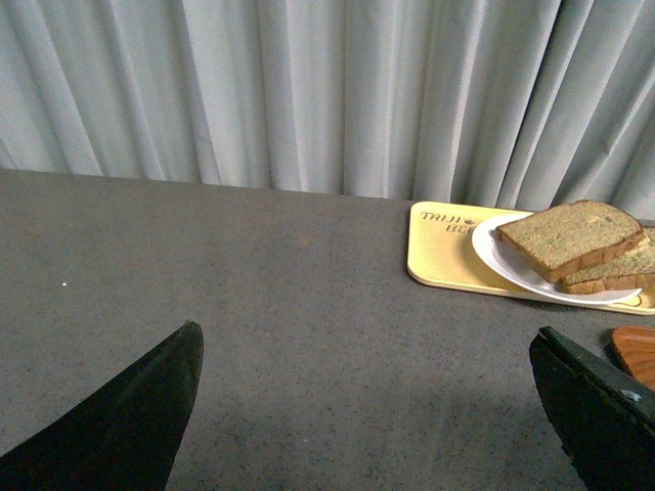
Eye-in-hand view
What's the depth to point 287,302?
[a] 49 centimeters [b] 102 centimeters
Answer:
a
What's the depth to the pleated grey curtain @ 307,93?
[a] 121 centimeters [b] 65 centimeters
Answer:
b
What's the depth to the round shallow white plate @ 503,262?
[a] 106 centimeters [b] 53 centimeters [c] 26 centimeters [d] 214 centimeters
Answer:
b
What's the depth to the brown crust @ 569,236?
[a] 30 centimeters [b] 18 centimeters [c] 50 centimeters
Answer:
c
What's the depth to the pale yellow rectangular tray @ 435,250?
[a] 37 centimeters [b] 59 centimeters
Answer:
b
